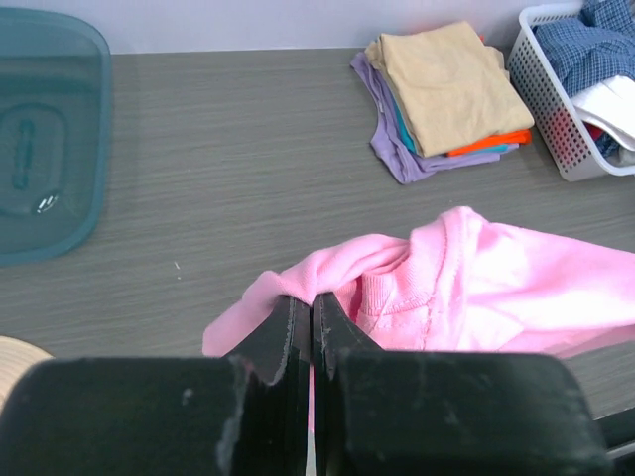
Question: Order pixel (173, 19) and pixel (605, 313) by distance to the camera: which is closest?
Answer: pixel (605, 313)

Question: Distance from pixel (14, 310) to pixel (408, 180) (cm)?
Answer: ~56.9 centimetres

Question: What's the camera's distance to pixel (14, 310) (cm)?
Answer: ~46.7 centimetres

Question: Estimate the camera's range to pixel (556, 300). (Unit: cm)
Answer: ~17.5 centimetres

Question: depth from camera for pixel (611, 180)
(Unit: cm)
Answer: ~73.4 centimetres

Question: Compute the depth of pixel (408, 180) in camera coordinates. (Unit: cm)
Answer: ~63.1 centimetres

